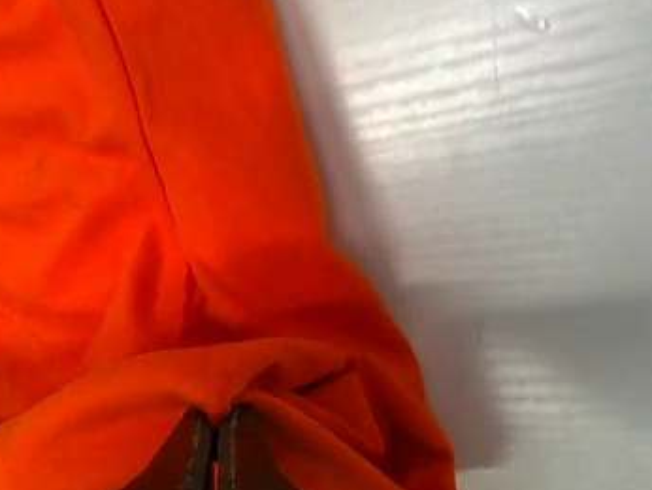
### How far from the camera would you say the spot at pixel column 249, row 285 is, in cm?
Around 18.4 cm

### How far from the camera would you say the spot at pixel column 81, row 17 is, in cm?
Around 18.8 cm

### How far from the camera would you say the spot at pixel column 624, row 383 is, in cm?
Around 16.2 cm

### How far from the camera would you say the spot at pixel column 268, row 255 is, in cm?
Around 18.2 cm

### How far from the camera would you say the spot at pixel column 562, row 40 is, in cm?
Around 15.5 cm

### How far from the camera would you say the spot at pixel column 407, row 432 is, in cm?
Around 17.6 cm

